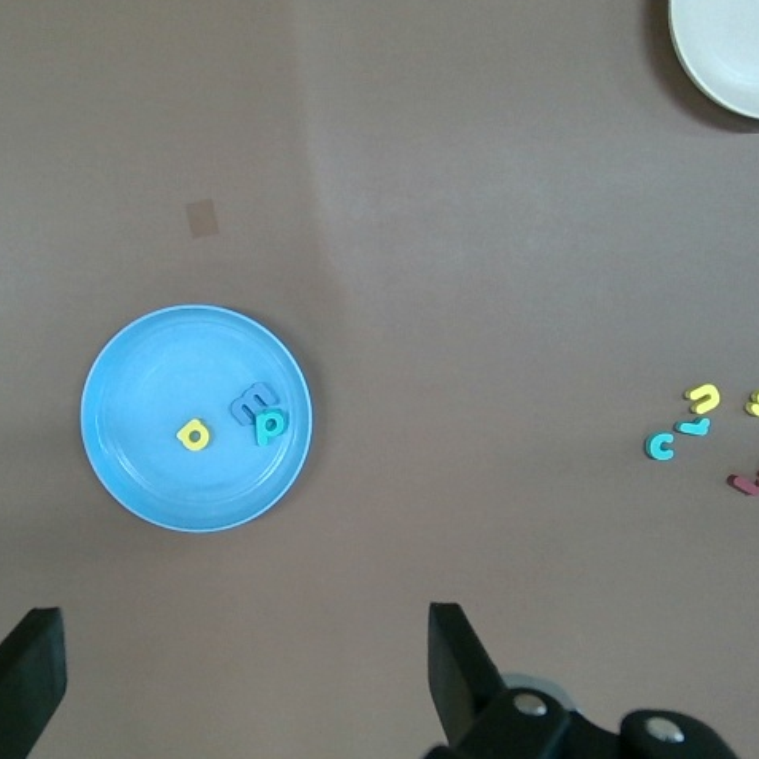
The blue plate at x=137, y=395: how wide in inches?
7.8

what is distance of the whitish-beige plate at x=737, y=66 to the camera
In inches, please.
20.3

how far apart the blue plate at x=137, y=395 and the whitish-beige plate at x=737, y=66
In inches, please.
22.9

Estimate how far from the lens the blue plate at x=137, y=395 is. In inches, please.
21.4

